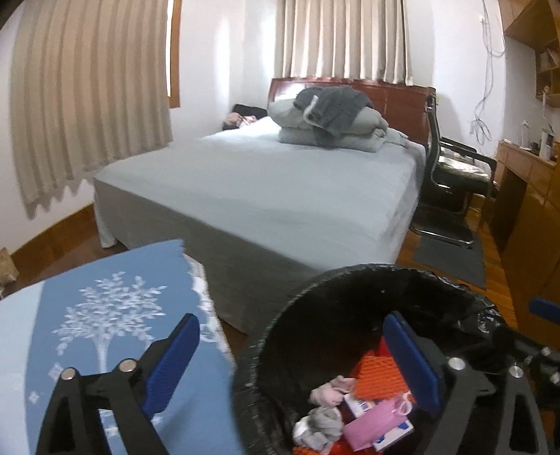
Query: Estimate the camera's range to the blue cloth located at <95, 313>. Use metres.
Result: I'd say 0.263 metres.
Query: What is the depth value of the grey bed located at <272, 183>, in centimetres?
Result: Around 79.8 centimetres.
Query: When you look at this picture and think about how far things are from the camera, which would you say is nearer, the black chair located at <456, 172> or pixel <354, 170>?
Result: Pixel <354, 170> is nearer.
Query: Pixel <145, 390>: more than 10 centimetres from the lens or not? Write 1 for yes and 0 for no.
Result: 0
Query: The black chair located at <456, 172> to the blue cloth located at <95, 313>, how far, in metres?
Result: Best guess: 1.670 metres.
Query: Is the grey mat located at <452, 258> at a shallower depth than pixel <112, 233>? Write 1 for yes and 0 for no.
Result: 1
